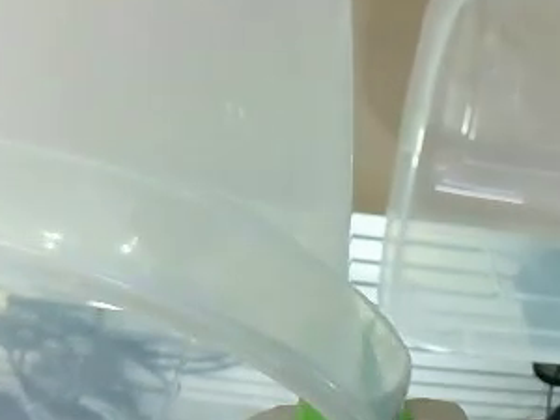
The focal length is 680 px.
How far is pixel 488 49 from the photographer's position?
0.328 metres

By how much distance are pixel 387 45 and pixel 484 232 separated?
0.140m

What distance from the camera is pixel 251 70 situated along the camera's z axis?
1.117 ft

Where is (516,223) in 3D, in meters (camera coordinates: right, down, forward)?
(0.144, 0.008, 0.397)

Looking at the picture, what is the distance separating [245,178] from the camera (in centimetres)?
38.1

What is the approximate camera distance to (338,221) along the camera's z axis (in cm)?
40.0

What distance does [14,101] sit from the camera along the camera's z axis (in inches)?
13.78

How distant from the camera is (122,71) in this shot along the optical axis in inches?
13.36

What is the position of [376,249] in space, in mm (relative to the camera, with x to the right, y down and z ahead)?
(60, 24, 419)

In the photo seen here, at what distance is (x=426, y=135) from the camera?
0.364 m

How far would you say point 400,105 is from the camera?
0.355 m

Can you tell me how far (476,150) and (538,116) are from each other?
4.0 cm

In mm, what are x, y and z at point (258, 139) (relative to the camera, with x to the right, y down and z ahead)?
(-12, -38, 365)

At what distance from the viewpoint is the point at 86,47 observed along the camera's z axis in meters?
0.332
